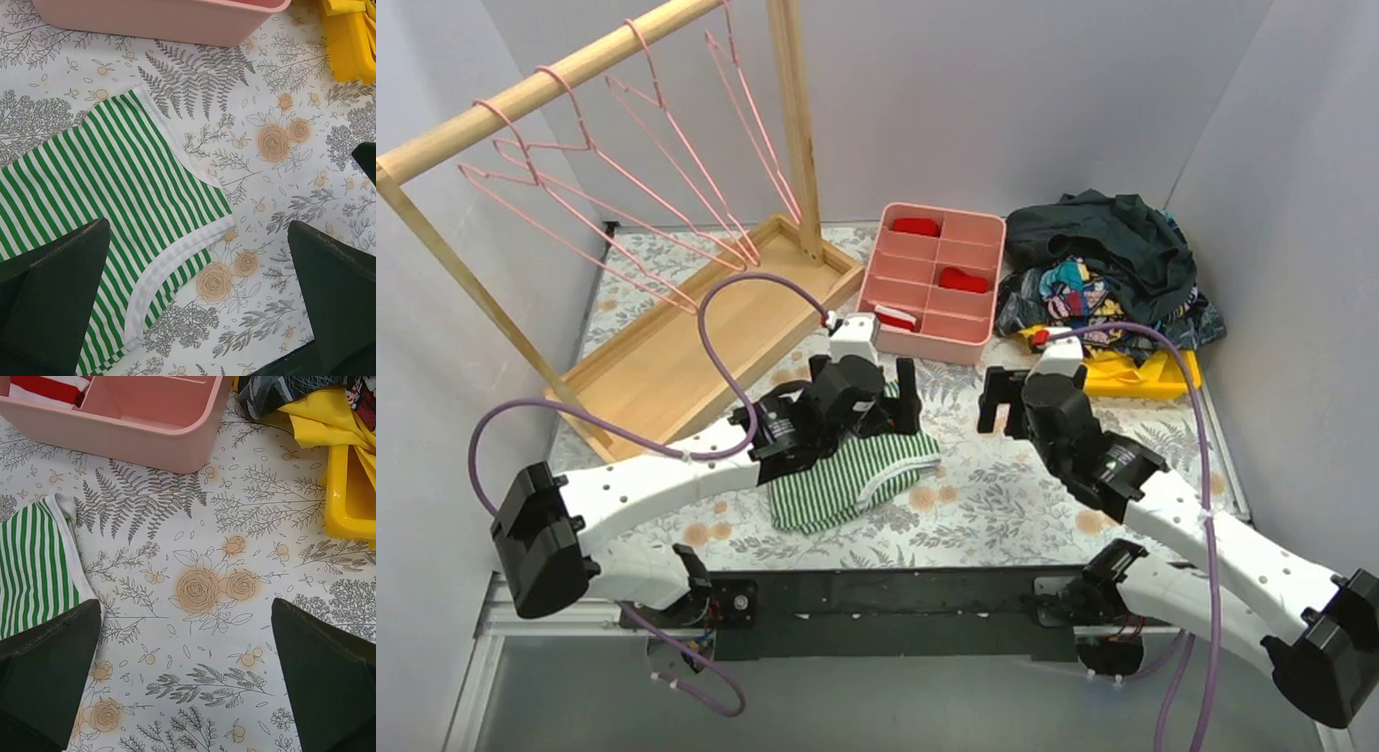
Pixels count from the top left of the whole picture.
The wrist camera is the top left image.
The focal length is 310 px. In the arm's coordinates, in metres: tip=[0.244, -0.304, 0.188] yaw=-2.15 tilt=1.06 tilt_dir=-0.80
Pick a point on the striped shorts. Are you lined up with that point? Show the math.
Striped shorts: pixel (98, 189)
Where the gripper would land if lowered vertically: (141, 230)
Error right in the picture ≈ -0.041 m
Error up in the picture ≈ 0.037 m
Picture right, in the arm's axes = (cos(yaw), sin(yaw)) = (cos(-2.15), sin(-2.15)) = (-0.547, -0.837)
Picture up, in the arm's axes = (-sin(yaw), cos(yaw)) = (0.837, -0.547)
Move = error right × picture right + error up × picture up = -0.041 × (-0.547, -0.837) + 0.037 × (0.837, -0.547) = (0.053, 0.014) m
New position = tip + move = (0.244, -0.304) + (0.053, 0.014) = (0.297, -0.290) m
Length of the move = √(0.053² + 0.014²) = 0.055 m
Lined up (within 0.02 m)? 0.055 ≥ 0.02, so no
